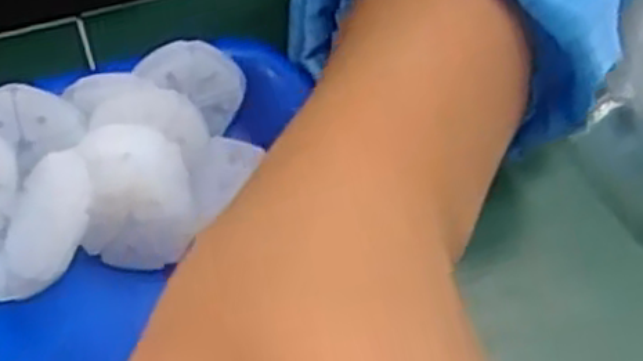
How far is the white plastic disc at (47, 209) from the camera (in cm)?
27.9
